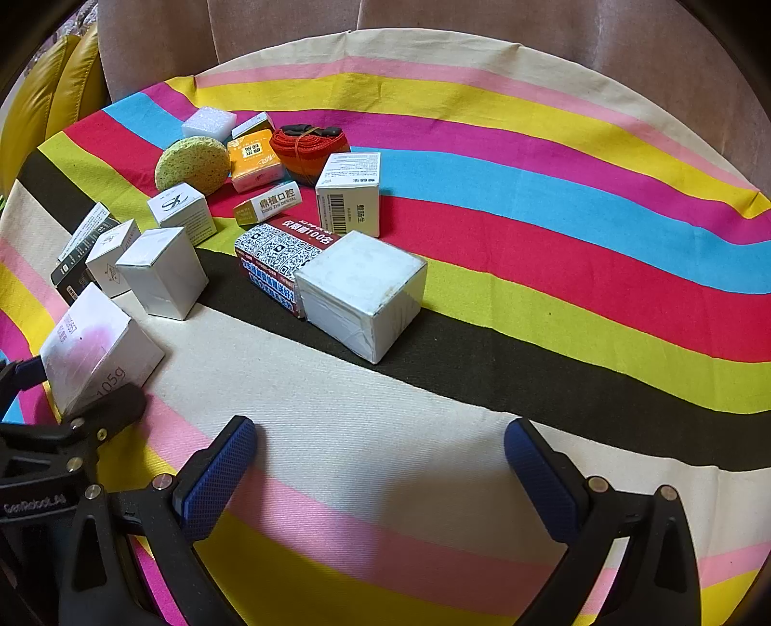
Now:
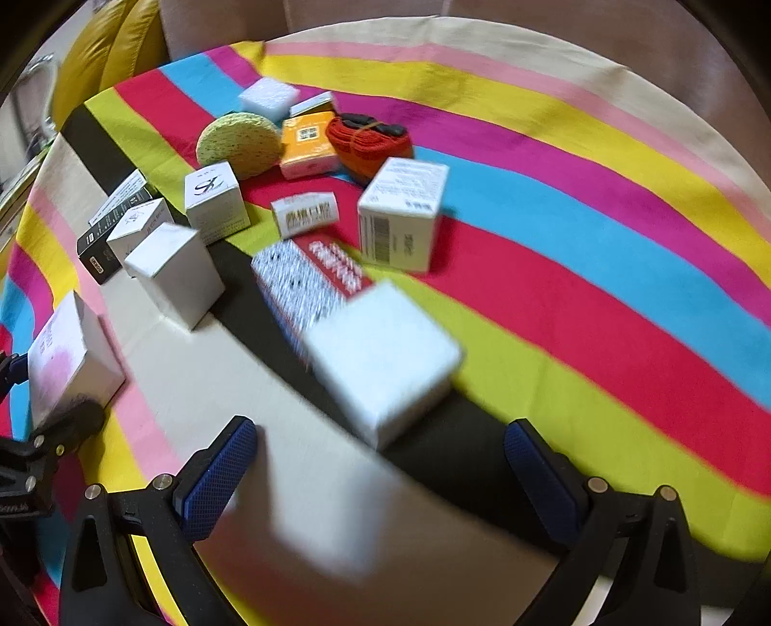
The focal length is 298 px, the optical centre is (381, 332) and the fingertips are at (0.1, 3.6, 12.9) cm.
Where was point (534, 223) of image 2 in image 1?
[459, 187]
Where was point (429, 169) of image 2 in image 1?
[366, 156]
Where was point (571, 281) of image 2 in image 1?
[500, 223]
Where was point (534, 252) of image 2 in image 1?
[464, 208]
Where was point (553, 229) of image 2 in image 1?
[476, 188]
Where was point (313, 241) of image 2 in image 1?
[285, 221]
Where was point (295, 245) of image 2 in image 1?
[270, 225]
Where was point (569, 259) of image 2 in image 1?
[495, 207]
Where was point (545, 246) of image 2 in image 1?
[472, 202]
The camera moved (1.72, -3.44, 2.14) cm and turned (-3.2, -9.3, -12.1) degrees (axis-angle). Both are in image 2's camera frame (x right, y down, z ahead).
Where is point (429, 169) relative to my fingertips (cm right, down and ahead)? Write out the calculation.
Same point in image 1: (366, 156)
Lens distortion: too large to triangulate
Depth ≈ 15.1 cm
Right of the camera ≈ 2.7 cm
Down from the camera ≈ -9.3 cm
Offset = (right, down, depth) − fingertips = (2.7, -9.3, 15.1) − (0.1, 3.6, 12.9) = (2.6, -12.9, 2.2) cm
Would closing now pinch that exact spot? no
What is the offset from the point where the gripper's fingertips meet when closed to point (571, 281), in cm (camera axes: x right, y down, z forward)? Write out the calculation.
Same point in image 1: (500, 223)
Lens distortion: too large to triangulate
Depth ≈ 13.9 cm
Right of the camera ≈ 10.5 cm
Down from the camera ≈ -2.8 cm
Offset = (right, down, depth) − fingertips = (10.5, -2.8, 13.9) − (0.1, 3.6, 12.9) = (10.4, -6.4, 1.0) cm
Would closing now pinch that exact spot? no
